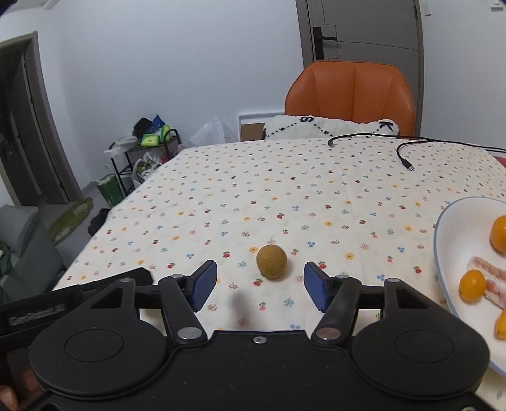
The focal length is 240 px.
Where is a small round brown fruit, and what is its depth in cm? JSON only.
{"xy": [271, 257], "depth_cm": 18.4}
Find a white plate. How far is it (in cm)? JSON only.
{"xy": [455, 234], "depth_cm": 15.9}
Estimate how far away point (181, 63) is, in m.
1.41
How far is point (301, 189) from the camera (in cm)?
29.7
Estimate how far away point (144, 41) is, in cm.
129.7
